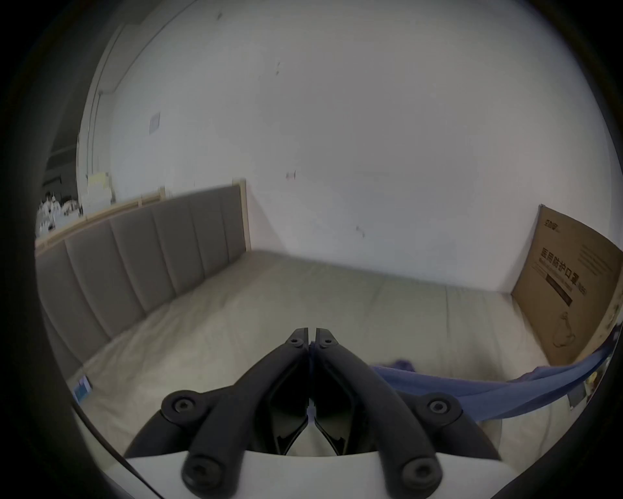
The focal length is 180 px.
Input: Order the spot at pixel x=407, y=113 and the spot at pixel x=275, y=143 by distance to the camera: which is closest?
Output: The spot at pixel x=407, y=113
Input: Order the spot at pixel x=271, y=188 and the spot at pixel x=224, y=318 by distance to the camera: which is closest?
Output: The spot at pixel x=224, y=318
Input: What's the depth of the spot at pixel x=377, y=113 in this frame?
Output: 56.6cm
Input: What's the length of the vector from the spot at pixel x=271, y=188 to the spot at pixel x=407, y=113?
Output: 69.2cm
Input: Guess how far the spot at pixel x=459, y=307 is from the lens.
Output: 54.4cm
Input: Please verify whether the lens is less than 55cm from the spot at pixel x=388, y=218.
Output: No
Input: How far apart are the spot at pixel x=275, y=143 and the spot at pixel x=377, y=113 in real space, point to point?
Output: 46.9cm
